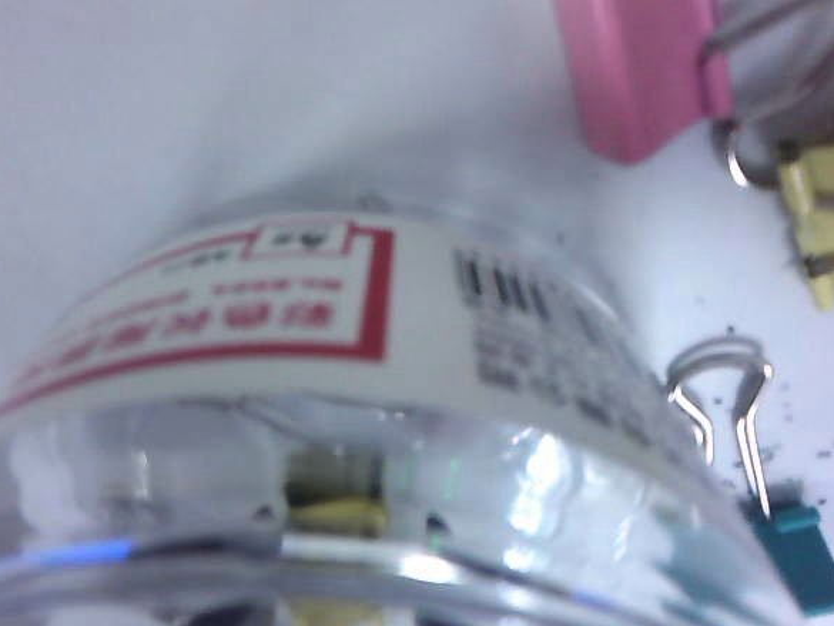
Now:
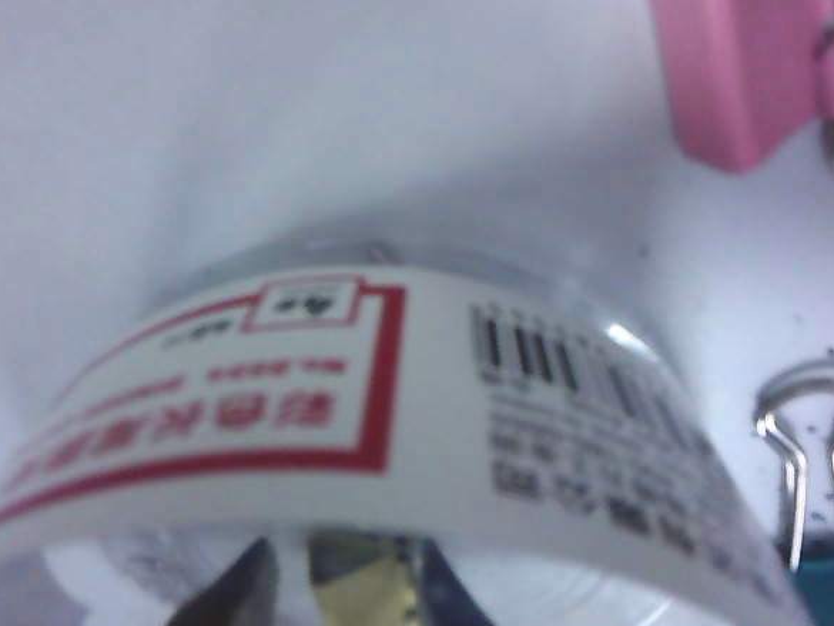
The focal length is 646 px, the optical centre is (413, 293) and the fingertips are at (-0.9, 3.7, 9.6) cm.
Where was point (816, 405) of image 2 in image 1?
[720, 379]
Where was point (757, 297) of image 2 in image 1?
[664, 278]
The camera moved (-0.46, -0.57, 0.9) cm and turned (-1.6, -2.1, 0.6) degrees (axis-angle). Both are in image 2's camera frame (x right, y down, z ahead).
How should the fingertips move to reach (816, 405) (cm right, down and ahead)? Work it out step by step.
Same point in image 1: (720, 379)
Lens distortion: small
With the camera's turn undone = (720, 379) rotated by (1.6, 2.1, -0.6) degrees = (749, 359)
Disparity in x = 749 - 816 = -67 px
Pixels from centre = 749 - 413 = 336 px
Depth = (focal length * move right - pixels from centre * move ahead) / disparity = (646 * (-0.46) - 336 * 0.9) / (-67) = (-297.16 - 302.4) / (-67) = -599.56 / (-67) = 8.9 cm
Right of the camera = (x - centre x) * depth / focal length = (816 - 413) * 8.9 / 646 = 5.6 cm
Down from the camera = (y - centre y) * depth / focal length = (405 - 293) * 8.9 / 646 = 1.5 cm
Offset = (right, down, depth) - fingertips = (5.6, 1.5, 8.9) - (-0.9, 3.7, 9.6) = (6.5, -2.2, -0.7) cm
Between the fingers? no
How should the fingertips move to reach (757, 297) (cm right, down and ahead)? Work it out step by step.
Same point in image 1: (664, 278)
Lens distortion: small
With the camera's turn undone = (664, 278) rotated by (1.6, 2.1, -0.6) degrees = (692, 257)
Disparity in x = 692 - 757 = -65 px
Pixels from centre = 692 - 413 = 279 px
Depth = (focal length * move right - pixels from centre * move ahead) / disparity = (646 * (-0.46) - 279 * 0.9) / (-65) = (-297.16 - 251.1) / (-65) = -548.26 / (-65) = 8.4 cm
Right of the camera = (x - centre x) * depth / focal length = (757 - 413) * 8.4 / 646 = 4.5 cm
Down from the camera = (y - centre y) * depth / focal length = (297 - 293) * 8.4 / 646 = 0.1 cm
Offset = (right, down, depth) - fingertips = (4.5, 0.1, 8.4) - (-0.9, 3.7, 9.6) = (5.4, -3.6, -1.2) cm
Between the fingers? no
